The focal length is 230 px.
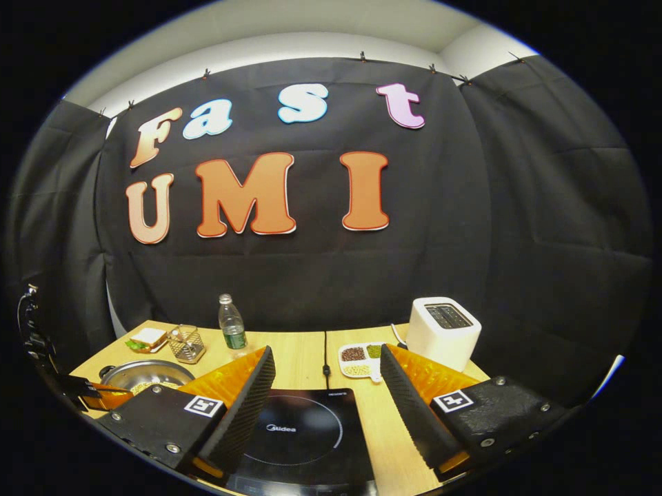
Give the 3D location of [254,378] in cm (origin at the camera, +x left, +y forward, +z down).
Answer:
(4.0, 9.2, 7.8)

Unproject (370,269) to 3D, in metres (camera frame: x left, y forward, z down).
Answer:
(-0.133, 0.725, 0.082)

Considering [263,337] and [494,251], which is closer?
[263,337]

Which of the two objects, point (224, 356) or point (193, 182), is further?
point (193, 182)

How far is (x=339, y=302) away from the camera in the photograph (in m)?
0.73

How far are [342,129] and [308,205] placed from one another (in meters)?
0.34

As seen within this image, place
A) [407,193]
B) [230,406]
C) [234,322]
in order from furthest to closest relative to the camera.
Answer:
[407,193] > [234,322] > [230,406]

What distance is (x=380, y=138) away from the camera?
0.68 meters

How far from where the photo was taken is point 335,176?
0.68m

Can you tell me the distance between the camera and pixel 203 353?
49.9 cm

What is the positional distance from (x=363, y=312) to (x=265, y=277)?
0.36 metres

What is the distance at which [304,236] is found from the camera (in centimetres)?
69.5

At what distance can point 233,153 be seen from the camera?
25.24 inches

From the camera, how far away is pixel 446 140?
696 mm

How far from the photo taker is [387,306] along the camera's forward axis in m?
0.75

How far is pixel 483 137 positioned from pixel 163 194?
1.36 m

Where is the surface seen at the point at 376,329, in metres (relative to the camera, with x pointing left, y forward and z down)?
(-0.147, 0.652, 0.295)

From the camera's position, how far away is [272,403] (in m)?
0.30

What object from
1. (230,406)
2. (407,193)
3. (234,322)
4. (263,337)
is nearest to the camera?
(230,406)

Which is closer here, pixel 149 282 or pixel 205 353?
pixel 205 353

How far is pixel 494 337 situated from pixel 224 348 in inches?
40.14

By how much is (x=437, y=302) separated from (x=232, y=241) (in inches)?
25.19

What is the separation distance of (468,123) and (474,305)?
927 millimetres
